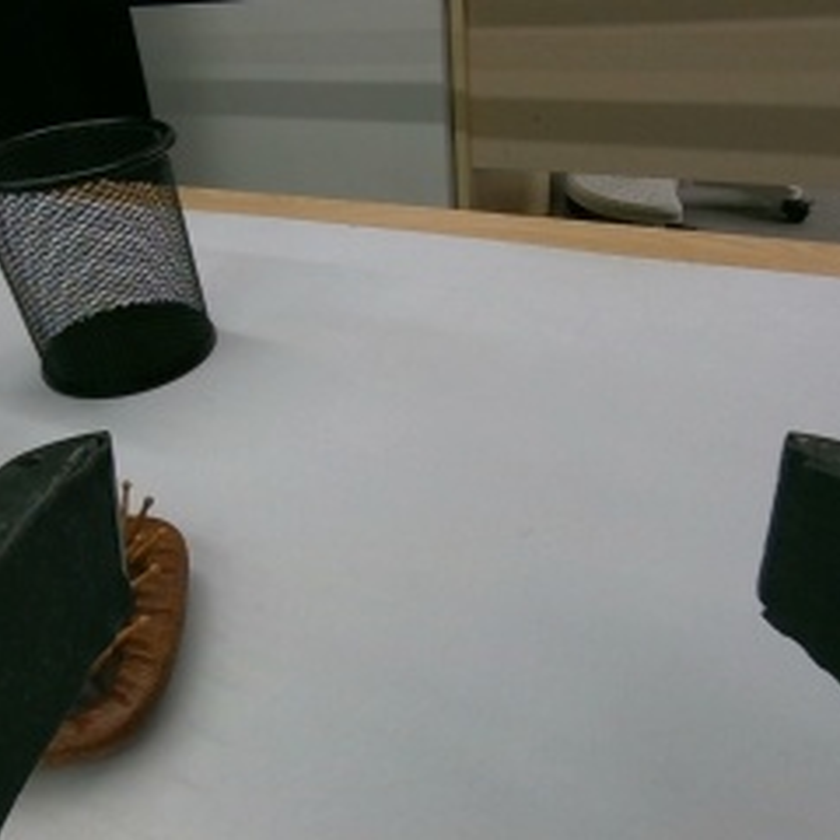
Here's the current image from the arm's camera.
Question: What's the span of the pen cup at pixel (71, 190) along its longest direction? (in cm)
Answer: 12.5 centimeters.

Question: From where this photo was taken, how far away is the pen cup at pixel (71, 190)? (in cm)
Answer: 28.4 centimeters.

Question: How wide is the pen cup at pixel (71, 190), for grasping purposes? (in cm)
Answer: 7.6 centimeters.

